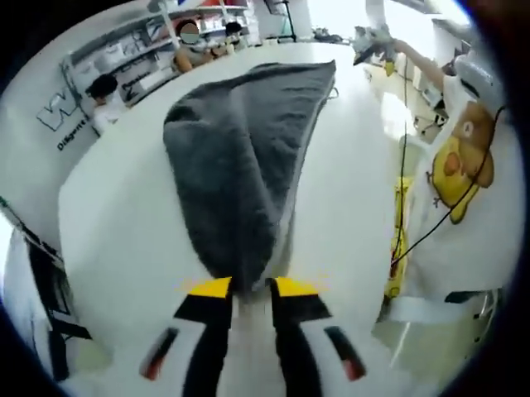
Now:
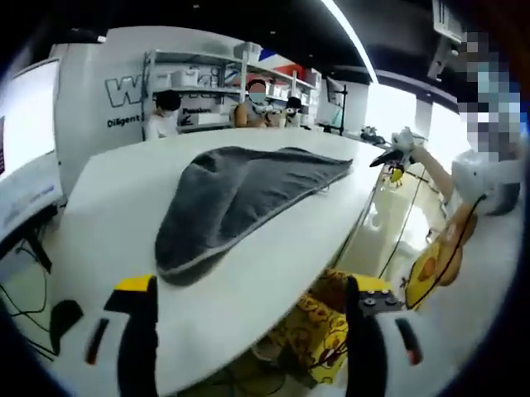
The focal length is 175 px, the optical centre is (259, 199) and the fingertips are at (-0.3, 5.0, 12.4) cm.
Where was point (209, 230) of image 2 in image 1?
[258, 197]
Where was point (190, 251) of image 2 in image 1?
[258, 246]
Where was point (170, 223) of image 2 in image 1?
[201, 216]
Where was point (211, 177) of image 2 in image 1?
[205, 126]
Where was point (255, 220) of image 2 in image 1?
[294, 155]
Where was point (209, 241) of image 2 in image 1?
[269, 212]
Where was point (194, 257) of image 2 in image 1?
[270, 253]
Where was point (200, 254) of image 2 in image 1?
[275, 242]
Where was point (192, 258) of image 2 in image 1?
[269, 255]
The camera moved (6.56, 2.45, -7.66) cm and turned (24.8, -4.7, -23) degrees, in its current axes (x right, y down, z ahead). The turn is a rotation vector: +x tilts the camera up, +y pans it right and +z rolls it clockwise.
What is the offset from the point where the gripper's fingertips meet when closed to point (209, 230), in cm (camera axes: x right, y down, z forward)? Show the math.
In image 1: (258, 197)
Lens distortion: small
With the camera's turn undone = (258, 197) rotated by (-24.8, 4.7, 23) degrees = (258, 278)
Disparity in x = 258 - 209 = 49 px
Pixels from centre = 258 - 259 = -1 px
Depth = (focal length * move right - pixels from centre * move ahead) / disparity = (175 * 6.56 - (-1) * (-7.66)) / 49 = (1148 - 7.66) / 49 = 1140.34 / 49 = 23.3 cm
Right of the camera ≈ -7.1 cm
Down from the camera ≈ 4.3 cm
Offset = (right, down, depth) - fingertips = (-7.1, 4.3, 23.3) - (-0.3, 5.0, 12.4) = (-6.8, -0.7, 10.9) cm
Would the fingertips close on that exact spot? no
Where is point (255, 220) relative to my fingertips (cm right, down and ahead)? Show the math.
In image 1: (294, 155)
Lens distortion: small
With the camera's turn undone = (294, 155) rotated by (-24.8, 4.7, 23) degrees = (309, 251)
Disparity in x = 309 - 255 = 54 px
Pixels from centre = 309 - 259 = 50 px
Depth = (focal length * move right - pixels from centre * move ahead) / disparity = (175 * 6.56 - 50 * (-7.66)) / 54 = (1148 - (-383)) / 54 = 1531 / 54 = 28.4 cm
Right of the camera = (x - centre x) * depth / focal length = (255 - 259) * 28.4 / 175 = -0.6 cm
Down from the camera = (y - centre y) * depth / focal length = (220 - 199) * 28.4 / 175 = 3.4 cm
Offset = (right, down, depth) - fingertips = (-0.6, 3.4, 28.4) - (-0.3, 5.0, 12.4) = (-0.3, -1.6, 16.0) cm
Would the fingertips close on that exact spot? no
